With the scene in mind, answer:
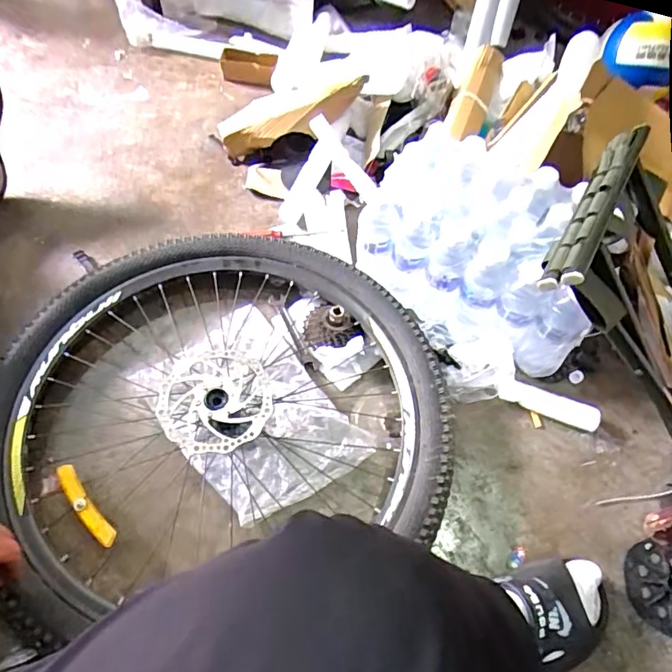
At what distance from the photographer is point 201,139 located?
1.128 m

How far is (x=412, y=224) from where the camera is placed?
809 millimetres

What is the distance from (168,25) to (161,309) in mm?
740

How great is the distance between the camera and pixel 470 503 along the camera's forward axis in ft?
2.438

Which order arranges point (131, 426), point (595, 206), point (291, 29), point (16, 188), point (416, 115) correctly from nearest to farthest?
point (595, 206) → point (131, 426) → point (16, 188) → point (416, 115) → point (291, 29)

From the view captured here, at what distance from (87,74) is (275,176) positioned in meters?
0.541

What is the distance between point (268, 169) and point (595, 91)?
2.353ft

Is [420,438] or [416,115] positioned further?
[416,115]

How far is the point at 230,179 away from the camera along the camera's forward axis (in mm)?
1059

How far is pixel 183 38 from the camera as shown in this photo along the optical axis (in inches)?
47.17

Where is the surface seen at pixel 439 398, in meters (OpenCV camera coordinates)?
(0.150, 0.089, 0.739)

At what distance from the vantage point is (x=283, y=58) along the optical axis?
4.213ft

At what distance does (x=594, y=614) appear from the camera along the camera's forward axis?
2.067 ft

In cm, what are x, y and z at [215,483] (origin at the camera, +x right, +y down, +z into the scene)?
(-16.8, 20.5, 71.4)

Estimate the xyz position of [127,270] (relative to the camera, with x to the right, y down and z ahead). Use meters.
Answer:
(-0.341, -0.107, 0.841)

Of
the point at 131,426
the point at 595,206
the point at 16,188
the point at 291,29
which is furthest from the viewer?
the point at 291,29

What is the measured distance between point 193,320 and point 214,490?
297mm

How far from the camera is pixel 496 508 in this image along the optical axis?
0.743m

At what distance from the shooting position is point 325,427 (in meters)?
0.760

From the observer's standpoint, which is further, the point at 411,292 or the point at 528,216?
the point at 411,292

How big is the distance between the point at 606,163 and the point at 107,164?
92.7 centimetres

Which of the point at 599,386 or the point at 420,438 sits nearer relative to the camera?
the point at 420,438

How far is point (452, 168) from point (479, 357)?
1.031 ft
